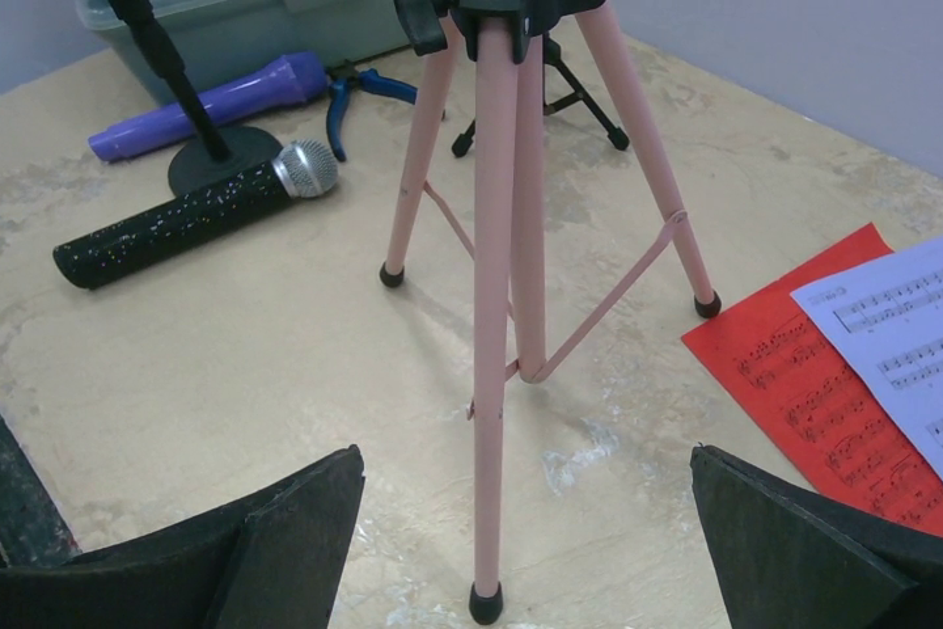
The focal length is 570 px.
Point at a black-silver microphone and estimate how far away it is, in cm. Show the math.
Position in the image: (114, 252)
Opposite edges: (65, 275), (333, 157)
Apparent span = √((333 − 65)² + (275 − 157)²) = 293 px
Physical span ≈ 23.3 cm
Distance = focal length × physical span ÷ apparent span = 570 × 23.3 ÷ 293 = 45.3 cm
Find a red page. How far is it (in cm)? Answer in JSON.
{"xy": [762, 347], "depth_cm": 43.1}
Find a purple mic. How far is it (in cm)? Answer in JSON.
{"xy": [291, 81], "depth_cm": 57.5}
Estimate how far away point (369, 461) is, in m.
0.389
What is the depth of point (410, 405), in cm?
41.1
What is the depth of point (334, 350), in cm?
43.8
